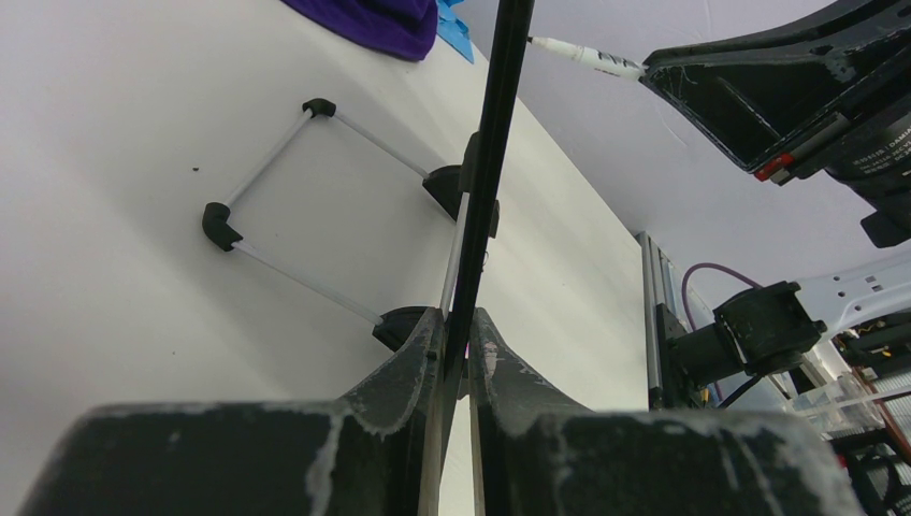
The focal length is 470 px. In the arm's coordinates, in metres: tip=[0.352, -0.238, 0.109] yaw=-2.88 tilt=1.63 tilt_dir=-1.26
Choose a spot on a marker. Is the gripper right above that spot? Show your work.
Marker: at (618, 67)
Going straight down, the gripper lands at: (308, 424)
Error right in the picture: about 0.064 m
Error up in the picture: about 0.167 m
Picture right, in the arm's axes = (cos(yaw), sin(yaw)) = (cos(-2.88), sin(-2.88)) = (-0.966, -0.259)
Picture up, in the arm's axes = (-sin(yaw), cos(yaw)) = (0.259, -0.966)
Move = error right * picture right + error up * picture up = 0.064 * (-0.966, -0.259) + 0.167 * (0.259, -0.966) = (-0.019, -0.178) m
Goal = tip + move = (0.352, -0.238) + (-0.019, -0.178) = (0.333, -0.416) m
Length of the move = sqrt((-0.019)^2 + (-0.178)^2) = 0.179 m
Lined up (within 0.02 m)? 0.179 >= 0.02, so no
